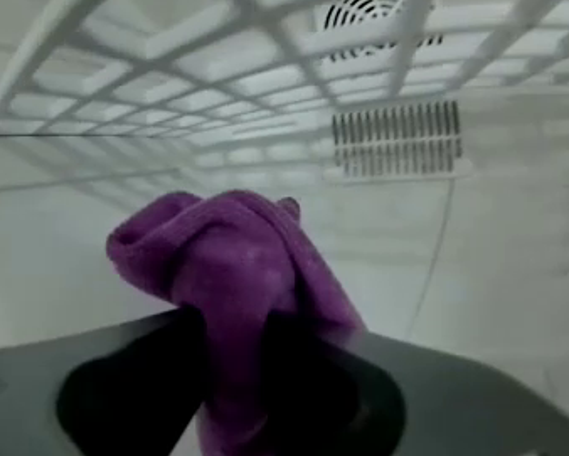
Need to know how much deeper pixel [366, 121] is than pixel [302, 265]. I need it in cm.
My estimate is 7.1 cm.
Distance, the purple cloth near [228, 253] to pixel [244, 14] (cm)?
7.4 cm
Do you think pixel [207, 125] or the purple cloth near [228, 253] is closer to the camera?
It's the purple cloth near [228, 253].
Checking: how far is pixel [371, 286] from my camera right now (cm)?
I'd estimate 20.0 cm.
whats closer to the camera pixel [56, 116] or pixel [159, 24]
Pixel [56, 116] is closer to the camera.
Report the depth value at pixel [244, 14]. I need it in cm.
It's roughly 4.3 cm from the lens.
